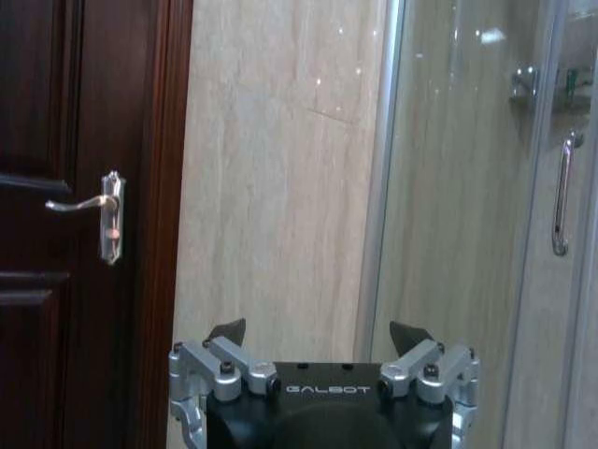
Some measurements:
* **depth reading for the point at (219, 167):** 63.6 cm.
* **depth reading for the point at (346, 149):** 79.8 cm.
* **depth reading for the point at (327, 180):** 77.4 cm.
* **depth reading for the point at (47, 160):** 56.8 cm.
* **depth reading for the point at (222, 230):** 64.9 cm.
